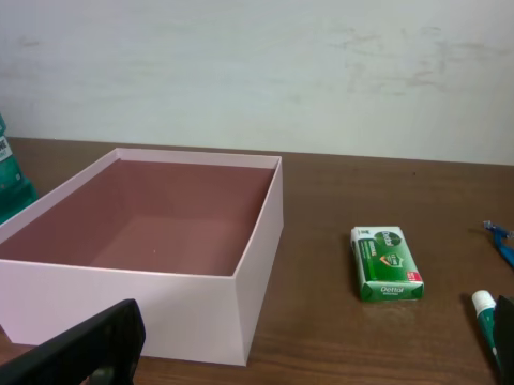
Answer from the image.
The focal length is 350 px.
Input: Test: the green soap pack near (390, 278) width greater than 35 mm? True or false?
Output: True.
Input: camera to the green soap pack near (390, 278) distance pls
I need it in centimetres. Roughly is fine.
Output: 31 cm.
